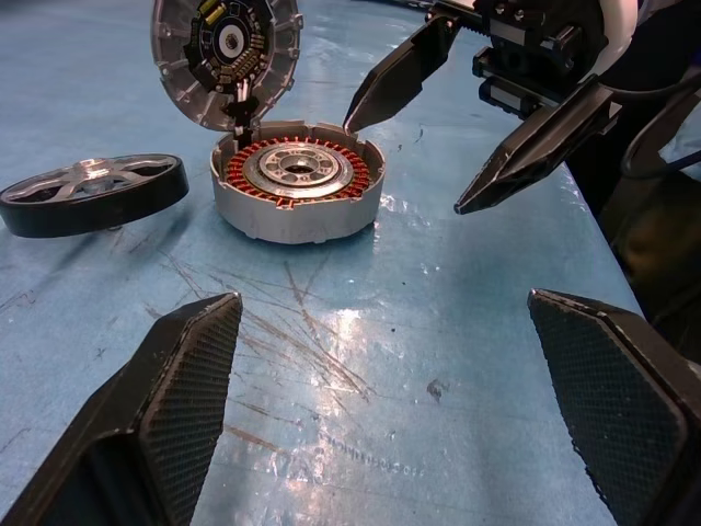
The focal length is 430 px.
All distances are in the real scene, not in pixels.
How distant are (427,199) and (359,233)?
0.198 feet

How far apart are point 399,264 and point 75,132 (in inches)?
9.72

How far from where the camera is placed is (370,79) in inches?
8.04

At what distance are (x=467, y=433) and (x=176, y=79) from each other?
0.674ft

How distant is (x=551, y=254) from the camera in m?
0.243

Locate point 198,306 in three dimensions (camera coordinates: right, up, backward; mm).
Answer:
(-32, -9, -90)

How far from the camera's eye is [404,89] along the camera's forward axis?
0.707 ft

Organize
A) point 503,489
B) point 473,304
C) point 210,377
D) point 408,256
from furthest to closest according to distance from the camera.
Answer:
point 408,256 > point 473,304 > point 503,489 > point 210,377

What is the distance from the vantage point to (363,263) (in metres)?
0.223

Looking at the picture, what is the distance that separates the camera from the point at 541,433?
160 mm

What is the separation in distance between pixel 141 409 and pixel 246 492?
0.295 feet

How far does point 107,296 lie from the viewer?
0.191m

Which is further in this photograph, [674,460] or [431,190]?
[431,190]

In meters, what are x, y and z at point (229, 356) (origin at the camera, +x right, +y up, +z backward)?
(-0.028, -0.021, -0.098)

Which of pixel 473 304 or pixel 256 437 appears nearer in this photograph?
pixel 256 437

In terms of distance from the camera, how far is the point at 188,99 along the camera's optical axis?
21.8 centimetres

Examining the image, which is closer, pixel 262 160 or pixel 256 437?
pixel 256 437

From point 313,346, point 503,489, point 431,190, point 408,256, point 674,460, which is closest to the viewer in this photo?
point 674,460

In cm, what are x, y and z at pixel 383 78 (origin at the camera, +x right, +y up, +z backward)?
(1.6, 8.9, -20.5)

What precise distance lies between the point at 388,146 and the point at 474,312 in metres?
0.169

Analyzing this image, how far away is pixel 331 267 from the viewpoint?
0.715 feet

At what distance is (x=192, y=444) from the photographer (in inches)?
2.97

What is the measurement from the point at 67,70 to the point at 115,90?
0.214ft
